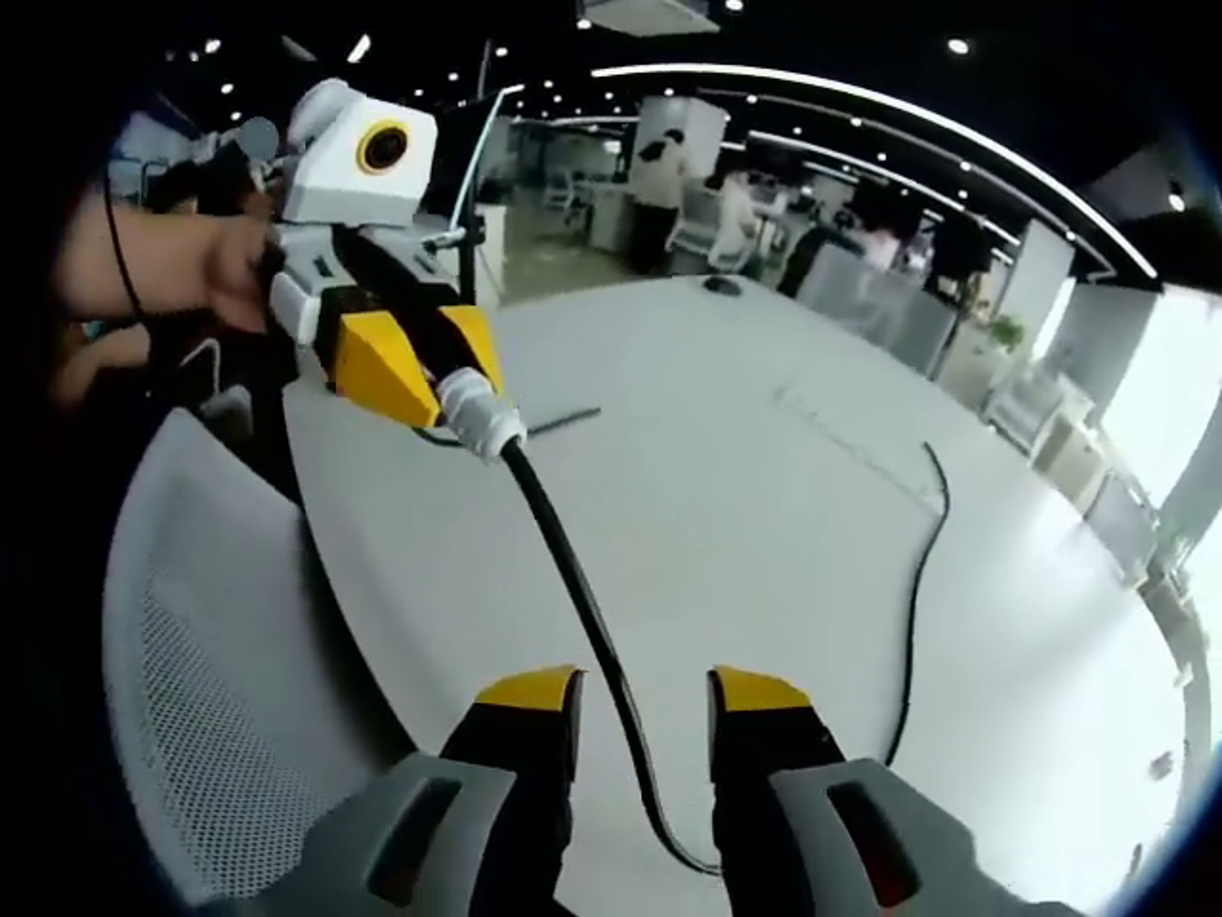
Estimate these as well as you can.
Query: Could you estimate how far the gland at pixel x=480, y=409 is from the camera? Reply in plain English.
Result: The distance between the lens and the gland at pixel x=480, y=409 is 11.4 cm.
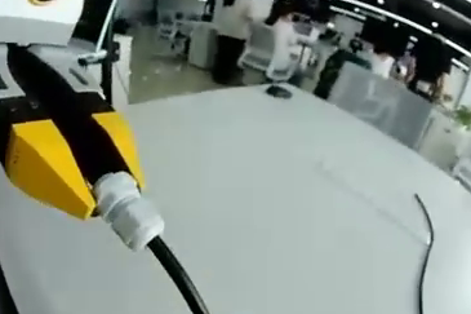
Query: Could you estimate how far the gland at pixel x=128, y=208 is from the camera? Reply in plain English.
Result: The distance between the lens and the gland at pixel x=128, y=208 is 10.4 cm.
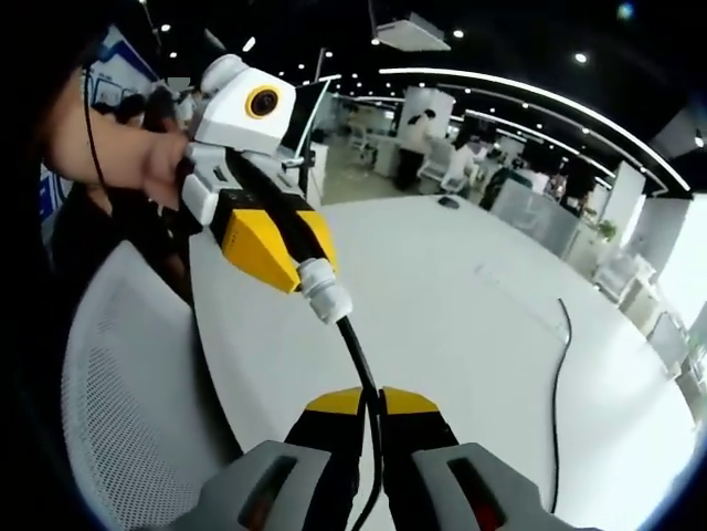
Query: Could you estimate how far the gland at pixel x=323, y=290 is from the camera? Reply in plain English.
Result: The distance between the lens and the gland at pixel x=323, y=290 is 11.0 cm.
